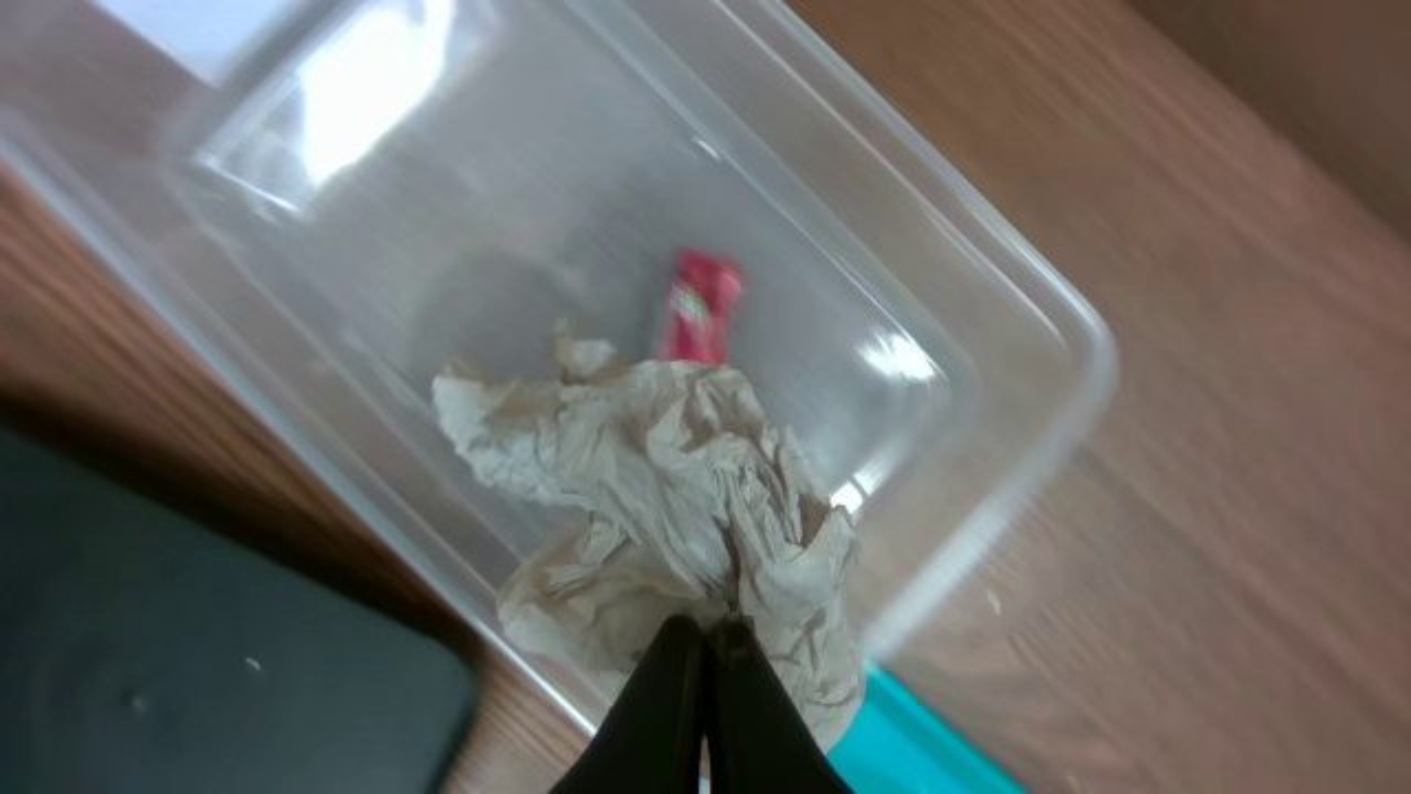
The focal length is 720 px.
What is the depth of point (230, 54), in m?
0.28
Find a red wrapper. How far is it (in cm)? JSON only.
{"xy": [708, 276], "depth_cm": 30.2}
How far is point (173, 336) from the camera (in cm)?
30.5
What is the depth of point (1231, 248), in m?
0.32
